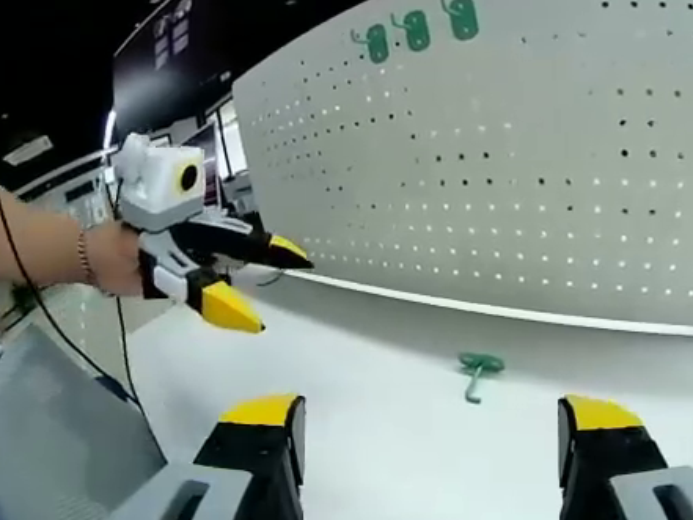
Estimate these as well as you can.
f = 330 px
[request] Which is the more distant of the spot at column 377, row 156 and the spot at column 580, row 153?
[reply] The spot at column 377, row 156.
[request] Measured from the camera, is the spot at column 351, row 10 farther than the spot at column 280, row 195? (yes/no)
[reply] No.
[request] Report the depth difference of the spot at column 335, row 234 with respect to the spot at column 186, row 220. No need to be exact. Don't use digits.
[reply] Nineteen centimetres.
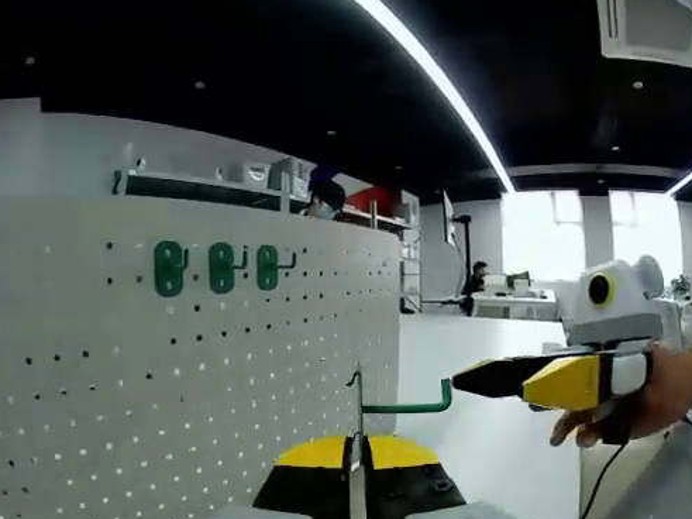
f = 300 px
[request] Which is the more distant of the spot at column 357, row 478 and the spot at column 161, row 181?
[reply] The spot at column 161, row 181.
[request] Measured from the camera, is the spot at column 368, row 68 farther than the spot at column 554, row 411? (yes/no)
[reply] Yes.
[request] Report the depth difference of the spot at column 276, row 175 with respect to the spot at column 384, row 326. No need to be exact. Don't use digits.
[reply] Two hundred thirty-one centimetres.
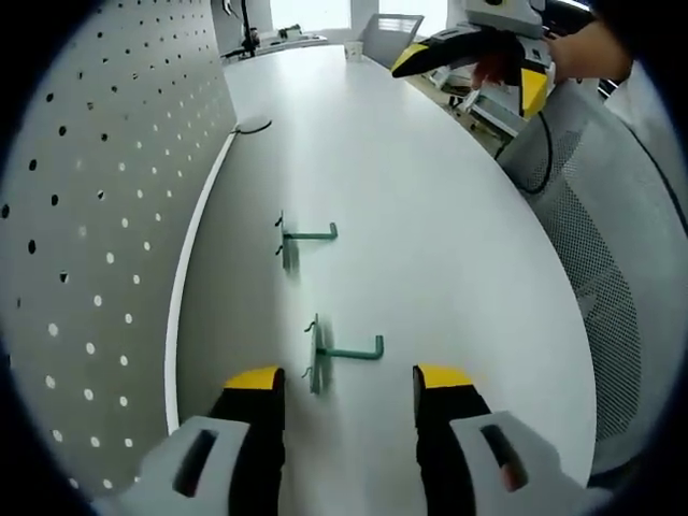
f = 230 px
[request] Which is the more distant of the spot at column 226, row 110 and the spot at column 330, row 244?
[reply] The spot at column 226, row 110.
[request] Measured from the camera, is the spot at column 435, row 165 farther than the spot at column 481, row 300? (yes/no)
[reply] Yes.
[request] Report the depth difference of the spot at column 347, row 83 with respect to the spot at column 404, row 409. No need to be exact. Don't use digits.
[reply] Twenty-eight centimetres.
